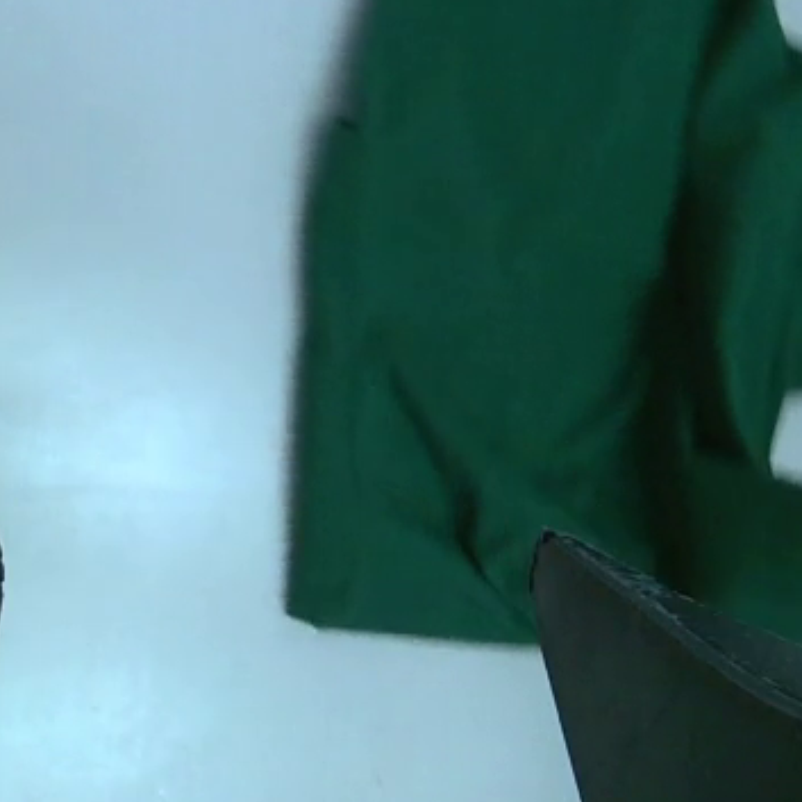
How far ahead of your fingertips is the green cloth at 589,239, counting only the way the gripper faces in inches?
11.7in
From the jaws, how far left or right is the green cloth at 589,239 in inches?
right: 6.5in
